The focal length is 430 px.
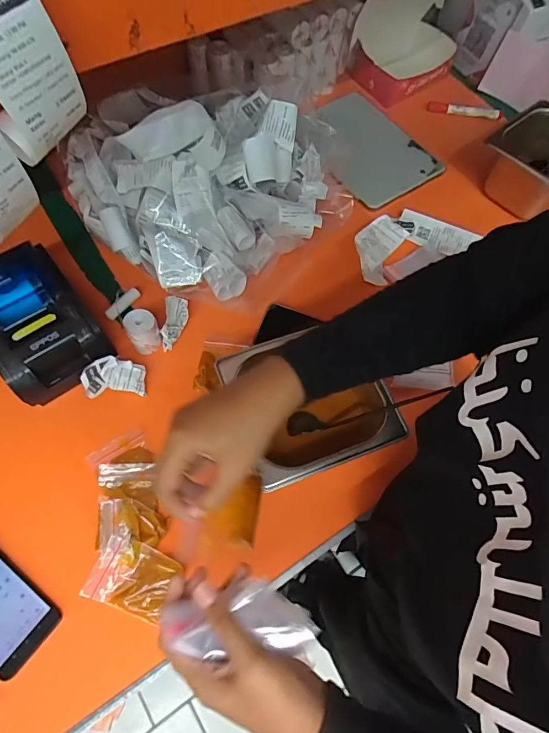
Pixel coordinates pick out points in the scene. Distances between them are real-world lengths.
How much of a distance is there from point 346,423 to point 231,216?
337mm

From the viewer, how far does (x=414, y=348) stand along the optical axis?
390mm

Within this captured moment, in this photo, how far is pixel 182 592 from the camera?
0.334 m

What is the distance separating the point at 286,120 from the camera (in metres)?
0.583

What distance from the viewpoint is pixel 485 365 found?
271mm

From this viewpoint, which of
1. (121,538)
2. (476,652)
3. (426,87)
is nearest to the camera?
(476,652)

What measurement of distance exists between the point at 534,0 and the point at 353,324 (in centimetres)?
85.5

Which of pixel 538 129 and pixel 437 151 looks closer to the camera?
pixel 538 129

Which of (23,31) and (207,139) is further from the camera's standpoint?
(207,139)

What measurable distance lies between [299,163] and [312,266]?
15.9cm

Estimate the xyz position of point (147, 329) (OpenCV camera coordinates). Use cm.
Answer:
(-16.5, -4.9, 55.5)

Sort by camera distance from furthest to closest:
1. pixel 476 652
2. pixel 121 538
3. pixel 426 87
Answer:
pixel 426 87 → pixel 121 538 → pixel 476 652

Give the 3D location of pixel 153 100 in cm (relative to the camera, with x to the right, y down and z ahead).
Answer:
(-17.2, -38.0, 60.7)

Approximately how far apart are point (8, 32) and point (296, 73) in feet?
2.066

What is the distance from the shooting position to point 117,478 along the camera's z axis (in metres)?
0.515

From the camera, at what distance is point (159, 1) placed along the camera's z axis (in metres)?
0.310

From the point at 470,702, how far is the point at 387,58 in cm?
121.8

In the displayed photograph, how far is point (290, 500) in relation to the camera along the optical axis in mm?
524

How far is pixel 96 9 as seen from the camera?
0.293m

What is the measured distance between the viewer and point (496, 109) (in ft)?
2.808

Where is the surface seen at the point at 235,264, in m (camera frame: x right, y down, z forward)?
(-0.057, -0.148, 0.618)

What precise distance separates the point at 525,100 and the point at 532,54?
0.093 meters

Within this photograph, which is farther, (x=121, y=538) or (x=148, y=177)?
(x=148, y=177)
